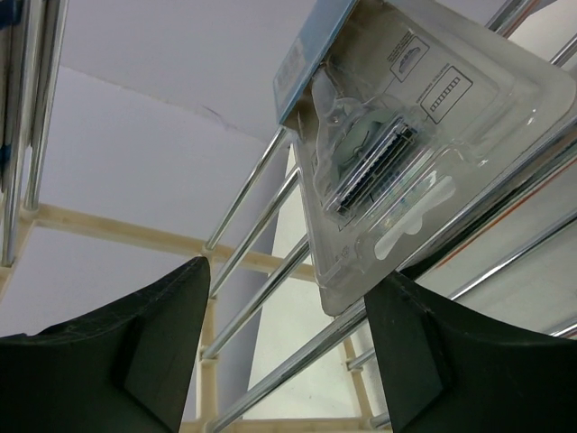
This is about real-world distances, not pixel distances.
Measure the straight-line distance from the point at [117, 140] to the point at [70, 168]. Answer in a sentence.
distance from the point at [117, 140] to the point at [70, 168] is roughly 0.084 m
Depth of the point at [428, 235] from the viewer? Answer in a sentence.
Seen from the camera, the point at [428, 235] lies at a depth of 0.130 m.
Which is nearer to us in this shot, the point at [530, 239] or the point at [117, 140]? Answer in a sentence.
Weighing the point at [530, 239] against the point at [117, 140] for camera distance, the nearer is the point at [530, 239].
How far from the point at [422, 68] is the point at [530, 239]? Answer in a sentence.
As the crow flies, the point at [530, 239] to the point at [422, 68] is 0.200 m.
